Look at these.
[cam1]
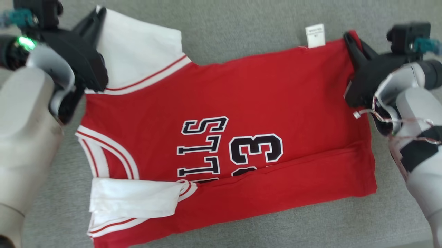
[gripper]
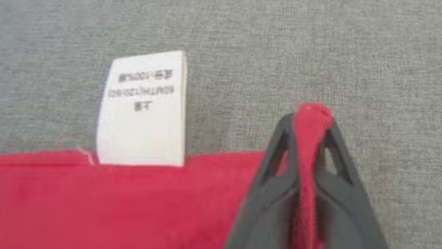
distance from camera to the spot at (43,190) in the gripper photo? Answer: 6.2 inches, roughly.
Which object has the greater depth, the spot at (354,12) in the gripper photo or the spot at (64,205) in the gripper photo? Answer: The spot at (354,12) in the gripper photo is further.
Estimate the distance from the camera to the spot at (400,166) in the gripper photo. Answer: Around 5.2 inches.
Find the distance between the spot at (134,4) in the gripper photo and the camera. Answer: The spot at (134,4) in the gripper photo sits about 8.4 inches away.
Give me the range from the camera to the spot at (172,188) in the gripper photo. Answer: 5.6 inches or so.
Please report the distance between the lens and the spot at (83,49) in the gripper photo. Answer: 7.8 inches from the camera.
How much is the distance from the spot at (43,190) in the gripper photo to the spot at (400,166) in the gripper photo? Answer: 5.0 inches
